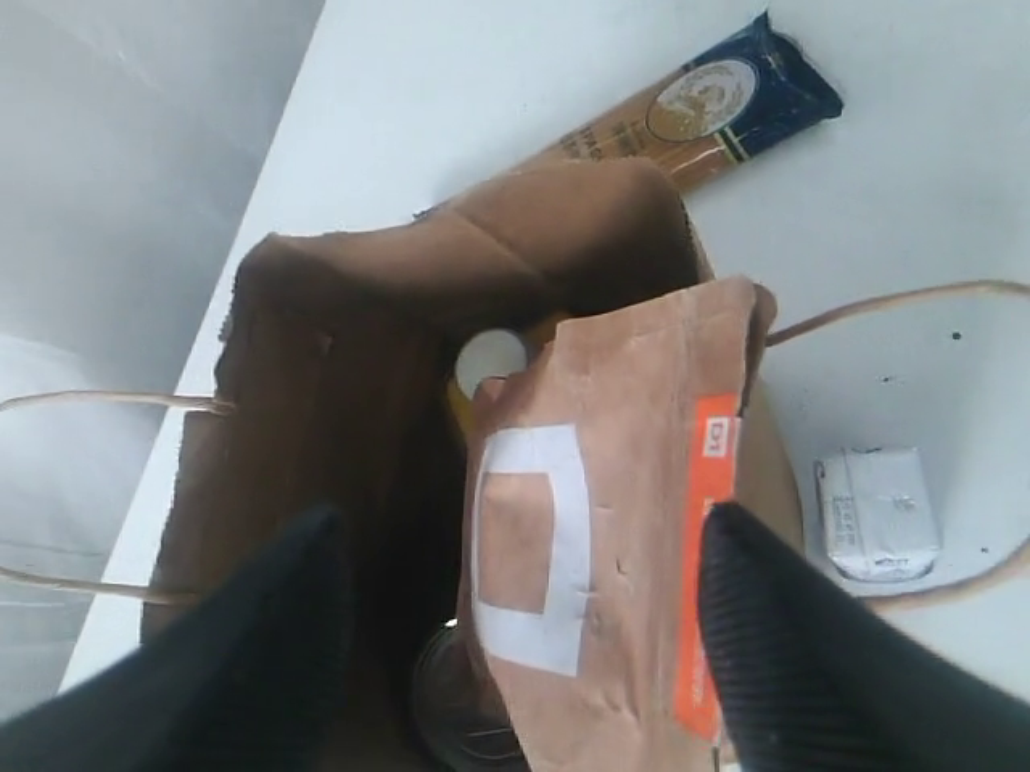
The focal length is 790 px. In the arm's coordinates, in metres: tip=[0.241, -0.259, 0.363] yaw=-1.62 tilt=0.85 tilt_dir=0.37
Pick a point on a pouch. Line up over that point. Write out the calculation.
Pouch: pixel (620, 597)
Spot straight below the gripper: (662, 604)
Offset right in the picture ≈ -0.015 m
Offset up in the picture ≈ 0.003 m
Picture right, in the arm's axes = (cos(yaw), sin(yaw)) = (cos(-1.62), sin(-1.62)) = (-0.049, -0.999)
Picture up, in the arm's axes = (-sin(yaw), cos(yaw)) = (0.999, -0.049)
Move = offset right × picture right + offset up × picture up = -0.015 × (-0.049, -0.999) + 0.003 × (0.999, -0.049) = (0.004, 0.015) m
New position = tip + move = (0.241, -0.259) + (0.004, 0.015) = (0.245, -0.244) m
Distance to move = √(0.004² + 0.015²) = 0.016 m
Already lined up (within 0.02 m)? 0.016 < 0.02, so yes
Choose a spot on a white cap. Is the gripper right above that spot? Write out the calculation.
White cap: pixel (486, 359)
Spot straight below the gripper: (662, 604)
Offset right in the picture ≈ -0.103 m
Offset up in the picture ≈ 0.120 m
Picture right, in the arm's axes = (cos(yaw), sin(yaw)) = (cos(-1.62), sin(-1.62)) = (-0.049, -0.999)
Picture up, in the arm's axes = (-sin(yaw), cos(yaw)) = (0.999, -0.049)
Move = offset right × picture right + offset up × picture up = -0.103 × (-0.049, -0.999) + 0.120 × (0.999, -0.049) = (0.125, 0.097) m
New position = tip + move = (0.241, -0.259) + (0.125, 0.097) = (0.366, -0.162) m
Distance to move = √(0.125² + 0.097²) = 0.158 m
Lined up (within 0.02 m)? 0.158 ≥ 0.02, so no
